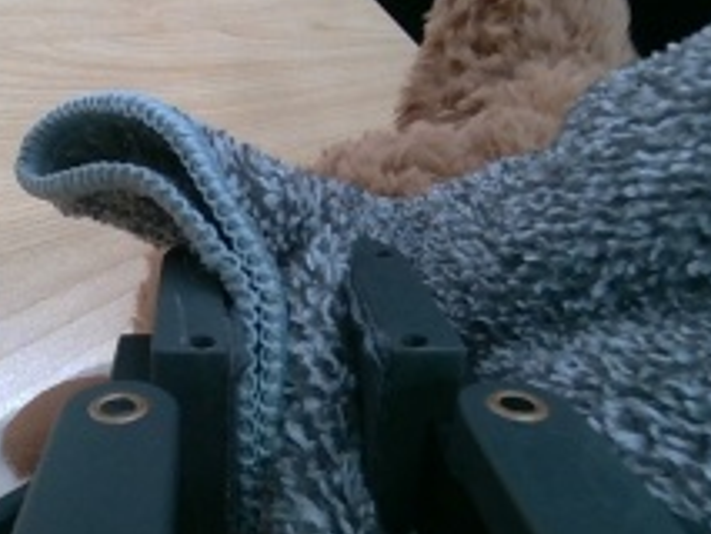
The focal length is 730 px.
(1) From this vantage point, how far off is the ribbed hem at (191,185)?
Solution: It's roughly 10.2 cm from the lens.
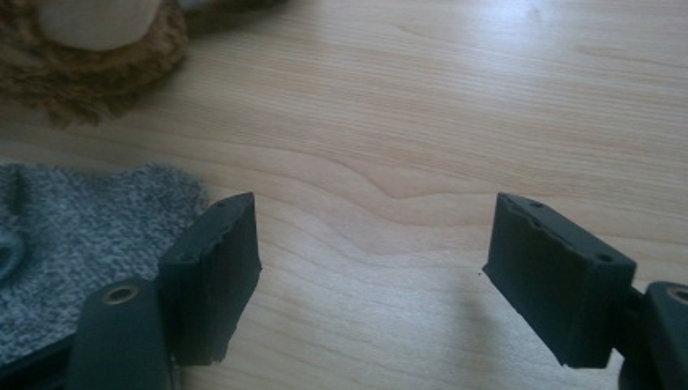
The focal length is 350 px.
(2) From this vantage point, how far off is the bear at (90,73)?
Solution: It's roughly 15.0 cm from the lens.
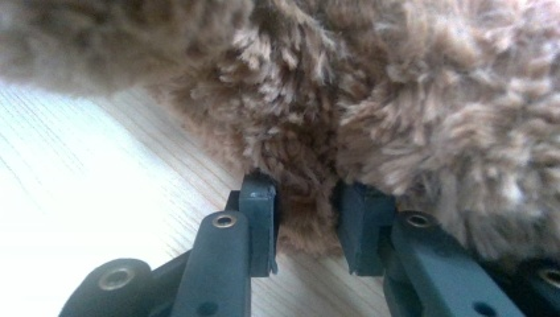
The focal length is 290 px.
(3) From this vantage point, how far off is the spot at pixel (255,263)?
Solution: It's roughly 7.8 cm from the lens.
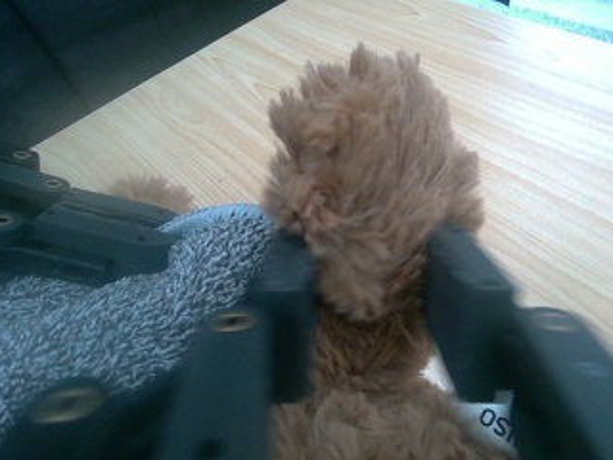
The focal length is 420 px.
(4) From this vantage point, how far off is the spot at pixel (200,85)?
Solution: It's roughly 39.0 cm from the lens.
